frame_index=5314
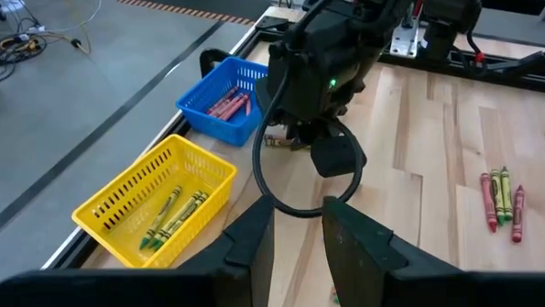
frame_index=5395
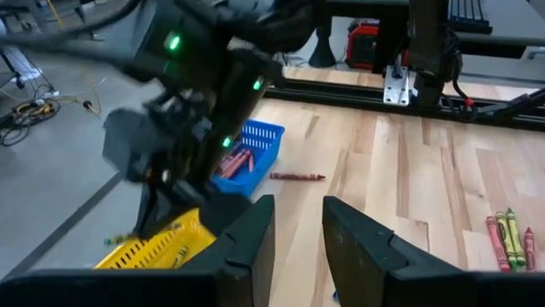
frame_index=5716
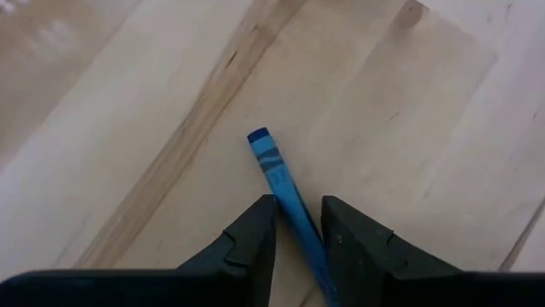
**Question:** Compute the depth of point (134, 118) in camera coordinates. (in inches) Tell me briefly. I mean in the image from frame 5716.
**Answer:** Maybe 4.2 inches.

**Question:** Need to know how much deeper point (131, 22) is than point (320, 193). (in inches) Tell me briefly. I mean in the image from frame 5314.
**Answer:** Just about 87.4 inches.

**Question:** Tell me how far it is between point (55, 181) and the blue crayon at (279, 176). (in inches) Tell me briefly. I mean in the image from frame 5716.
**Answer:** Roughly 3.1 inches in a straight line.

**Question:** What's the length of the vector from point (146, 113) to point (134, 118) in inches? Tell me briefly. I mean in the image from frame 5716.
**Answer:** Approximately 0.2 inches.

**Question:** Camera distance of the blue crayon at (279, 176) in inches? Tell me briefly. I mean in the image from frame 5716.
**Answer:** 4.0 inches.

